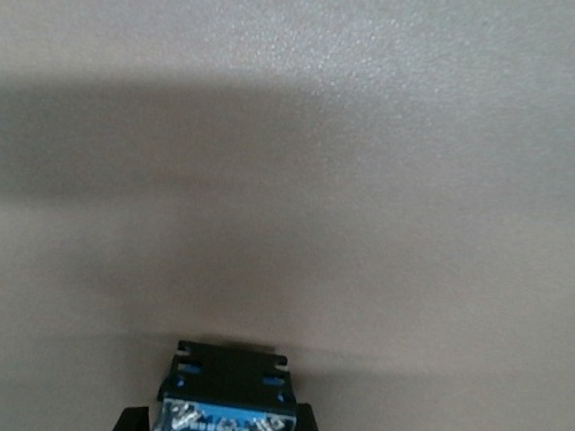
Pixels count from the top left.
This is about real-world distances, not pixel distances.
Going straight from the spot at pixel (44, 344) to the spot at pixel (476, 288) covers 126 millimetres.
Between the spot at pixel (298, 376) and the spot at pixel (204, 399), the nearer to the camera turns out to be the spot at pixel (204, 399).
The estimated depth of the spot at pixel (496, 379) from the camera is 159 millimetres.
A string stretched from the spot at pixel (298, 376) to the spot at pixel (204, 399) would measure 37 millimetres.
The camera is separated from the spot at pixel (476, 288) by 152 millimetres.
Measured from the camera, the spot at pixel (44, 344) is 143 millimetres away.
